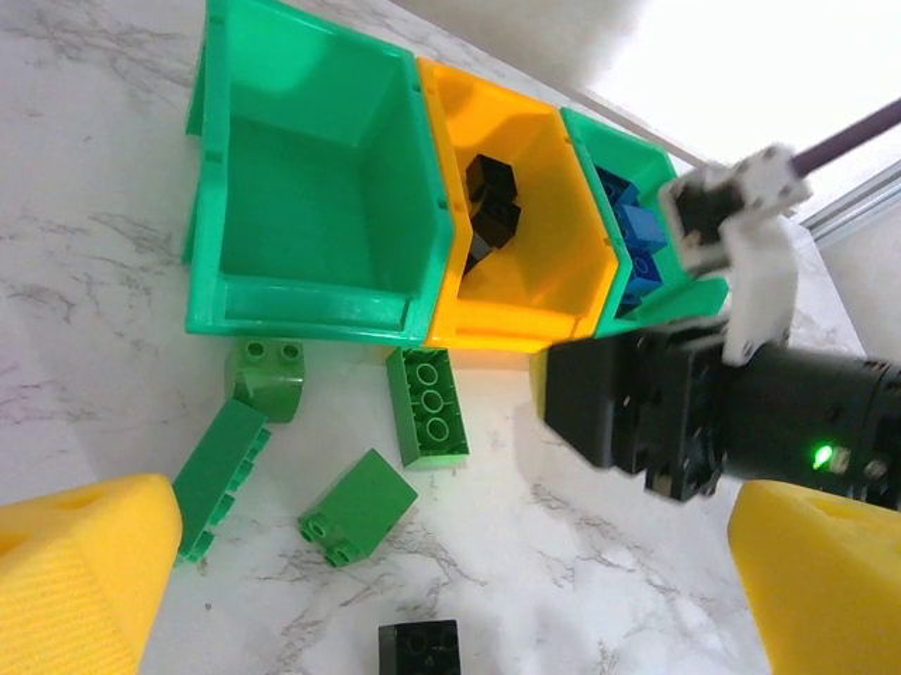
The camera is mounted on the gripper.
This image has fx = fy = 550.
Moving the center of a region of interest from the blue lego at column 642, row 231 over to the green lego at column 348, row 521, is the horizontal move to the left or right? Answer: left
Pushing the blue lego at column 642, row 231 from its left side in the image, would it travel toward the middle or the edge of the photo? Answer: the edge
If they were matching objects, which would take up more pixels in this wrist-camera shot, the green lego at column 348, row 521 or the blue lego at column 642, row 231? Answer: the green lego
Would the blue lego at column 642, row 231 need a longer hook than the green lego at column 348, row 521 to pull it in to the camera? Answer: yes
